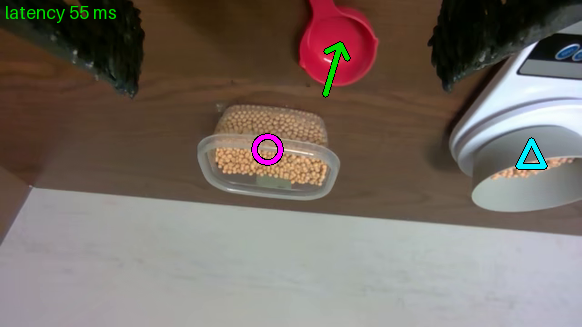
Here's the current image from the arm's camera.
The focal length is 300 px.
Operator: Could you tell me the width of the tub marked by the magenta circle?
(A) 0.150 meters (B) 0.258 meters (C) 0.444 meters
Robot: (A) 0.150 meters
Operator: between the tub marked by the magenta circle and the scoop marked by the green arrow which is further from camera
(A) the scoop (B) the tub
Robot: (B) the tub
